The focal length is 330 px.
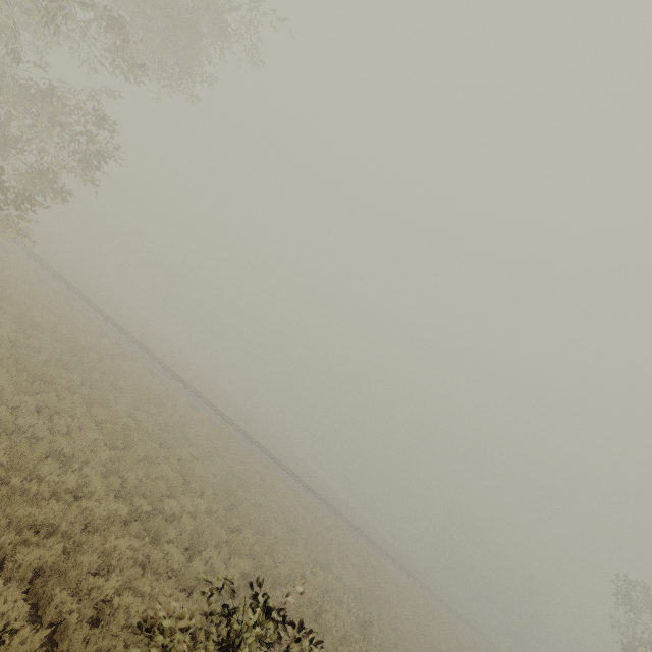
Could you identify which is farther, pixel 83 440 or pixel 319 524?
pixel 319 524

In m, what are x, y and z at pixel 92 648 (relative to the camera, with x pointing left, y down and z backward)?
(3.54, 4.89, -4.94)

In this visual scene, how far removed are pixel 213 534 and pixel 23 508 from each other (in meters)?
6.02

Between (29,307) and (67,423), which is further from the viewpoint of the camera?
(29,307)

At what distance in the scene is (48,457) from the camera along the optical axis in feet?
27.2

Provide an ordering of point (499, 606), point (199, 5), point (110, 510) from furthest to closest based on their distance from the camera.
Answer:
point (499, 606)
point (199, 5)
point (110, 510)

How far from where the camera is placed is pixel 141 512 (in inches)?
348

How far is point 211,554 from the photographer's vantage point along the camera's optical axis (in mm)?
9227

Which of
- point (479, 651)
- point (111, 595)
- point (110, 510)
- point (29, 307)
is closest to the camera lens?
point (111, 595)

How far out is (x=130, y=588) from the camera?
21.8ft

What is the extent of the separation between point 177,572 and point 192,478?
4955mm

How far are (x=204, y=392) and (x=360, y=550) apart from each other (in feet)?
66.0

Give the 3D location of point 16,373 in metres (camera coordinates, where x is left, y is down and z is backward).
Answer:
(9.38, 1.44, -9.89)

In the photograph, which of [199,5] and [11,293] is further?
[11,293]

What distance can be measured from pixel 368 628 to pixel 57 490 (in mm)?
13016

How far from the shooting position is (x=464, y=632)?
3312cm

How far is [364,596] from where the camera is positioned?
17.2 meters

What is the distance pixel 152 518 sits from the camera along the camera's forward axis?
29.5ft
